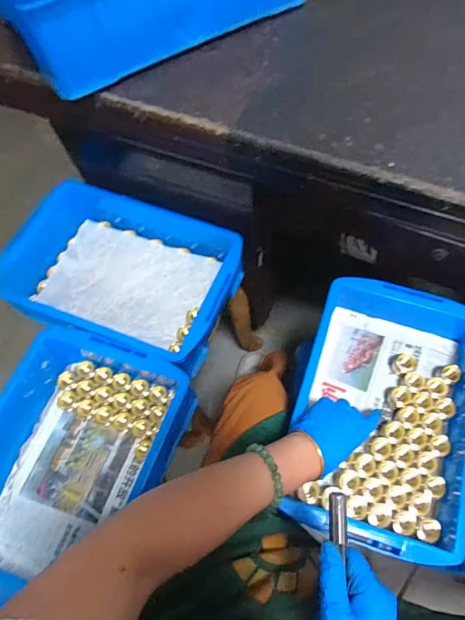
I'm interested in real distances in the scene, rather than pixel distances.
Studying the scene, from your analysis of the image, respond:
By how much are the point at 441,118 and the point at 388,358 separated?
0.331 meters

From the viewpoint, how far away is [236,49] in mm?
501

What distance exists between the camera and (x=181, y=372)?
0.561 meters

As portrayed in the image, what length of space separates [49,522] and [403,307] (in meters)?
0.613

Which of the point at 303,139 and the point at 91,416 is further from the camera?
the point at 91,416

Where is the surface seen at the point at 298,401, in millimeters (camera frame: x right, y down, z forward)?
(91, 127, 495)

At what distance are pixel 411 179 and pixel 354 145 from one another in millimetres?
70

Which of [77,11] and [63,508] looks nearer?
[77,11]

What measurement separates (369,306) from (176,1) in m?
0.436

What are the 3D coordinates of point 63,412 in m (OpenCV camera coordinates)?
(-0.256, 0.164, 0.615)

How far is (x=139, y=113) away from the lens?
1.519 feet

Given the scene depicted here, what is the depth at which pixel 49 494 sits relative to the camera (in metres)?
0.574

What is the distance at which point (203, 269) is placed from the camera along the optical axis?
70.3 cm

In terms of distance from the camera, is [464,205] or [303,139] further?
[303,139]

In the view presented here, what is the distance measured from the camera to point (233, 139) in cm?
43.4

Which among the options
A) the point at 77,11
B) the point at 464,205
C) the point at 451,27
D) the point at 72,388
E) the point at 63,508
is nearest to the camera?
the point at 464,205

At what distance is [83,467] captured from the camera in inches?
23.26

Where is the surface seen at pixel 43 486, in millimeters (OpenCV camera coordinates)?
(-274, 266, 578)

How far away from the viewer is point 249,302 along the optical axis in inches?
33.66

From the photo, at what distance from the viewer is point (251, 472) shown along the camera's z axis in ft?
1.170

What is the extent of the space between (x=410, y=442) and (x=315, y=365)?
6.95 inches

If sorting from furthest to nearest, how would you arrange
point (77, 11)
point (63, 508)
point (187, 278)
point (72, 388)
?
1. point (187, 278)
2. point (72, 388)
3. point (63, 508)
4. point (77, 11)

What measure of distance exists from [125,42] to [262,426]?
0.473 m
